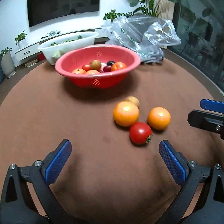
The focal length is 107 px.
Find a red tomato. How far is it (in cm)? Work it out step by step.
Location: (140, 133)
Edge pixels: (140, 145), (141, 122)
Apparent span = √((141 − 140)² + (145 − 122)²) = 23 px
True span ≈ 3.1 cm
Depth = focal length × true span / apparent span = 107 × 3.1 / 23 = 14.4 cm
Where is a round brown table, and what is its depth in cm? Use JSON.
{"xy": [49, 120], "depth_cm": 16.9}
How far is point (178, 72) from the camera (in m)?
0.31
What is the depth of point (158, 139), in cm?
15.4
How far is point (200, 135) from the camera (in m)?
0.16
